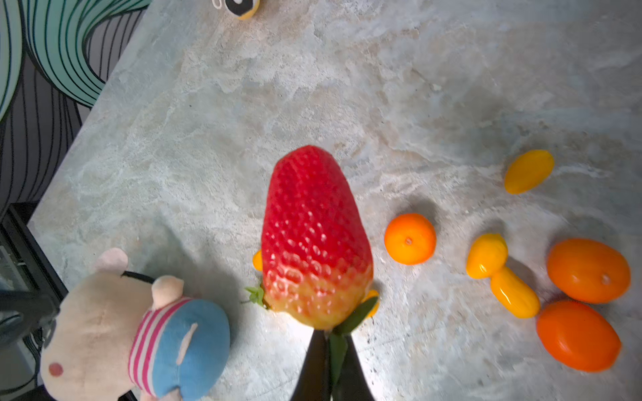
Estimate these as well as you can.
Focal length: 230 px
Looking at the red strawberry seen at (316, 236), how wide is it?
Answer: Roughly 3.7 cm.
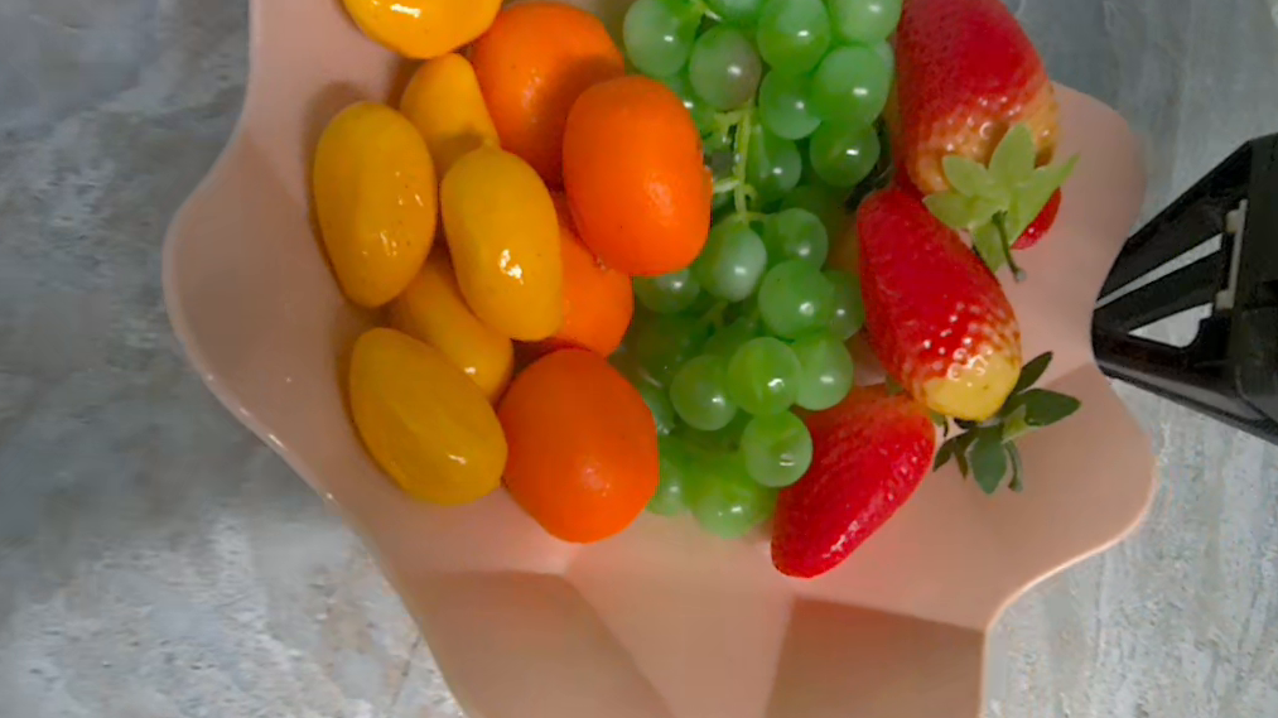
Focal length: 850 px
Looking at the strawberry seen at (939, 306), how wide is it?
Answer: Roughly 3.5 cm.
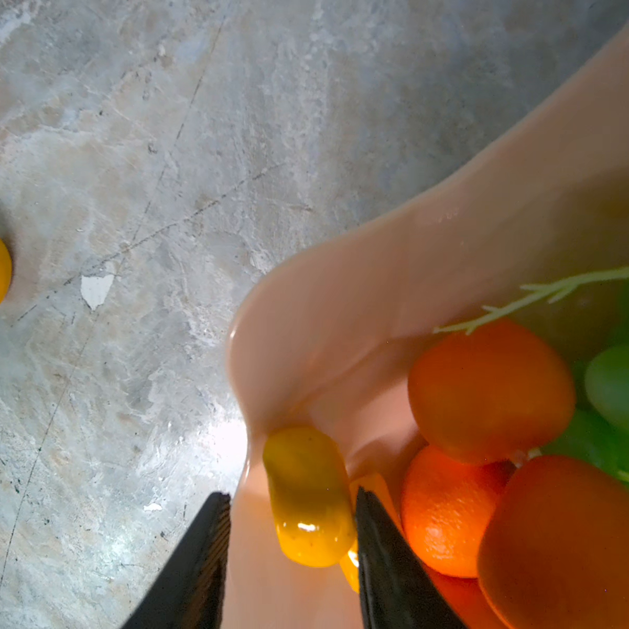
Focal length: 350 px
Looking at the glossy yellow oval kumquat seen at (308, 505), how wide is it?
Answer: Roughly 2.2 cm.
